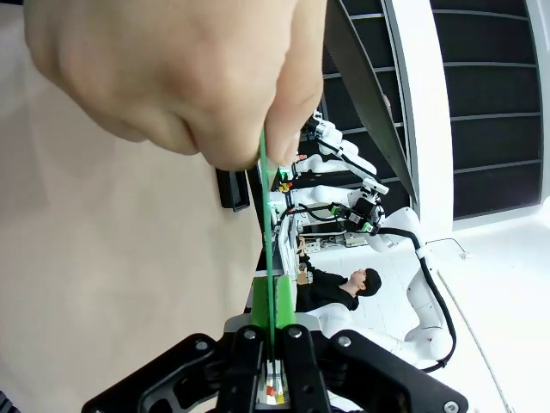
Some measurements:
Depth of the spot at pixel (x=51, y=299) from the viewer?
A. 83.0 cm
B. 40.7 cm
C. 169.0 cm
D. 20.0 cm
D.

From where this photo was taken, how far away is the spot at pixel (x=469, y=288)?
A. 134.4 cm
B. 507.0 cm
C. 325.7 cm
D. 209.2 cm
C.

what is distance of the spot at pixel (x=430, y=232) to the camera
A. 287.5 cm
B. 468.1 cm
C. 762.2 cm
B.

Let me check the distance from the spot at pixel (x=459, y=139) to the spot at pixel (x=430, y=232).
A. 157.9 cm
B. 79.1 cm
A.

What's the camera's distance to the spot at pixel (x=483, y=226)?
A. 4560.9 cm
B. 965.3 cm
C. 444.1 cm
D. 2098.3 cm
C.

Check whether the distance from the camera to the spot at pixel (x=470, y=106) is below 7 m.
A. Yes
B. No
A.

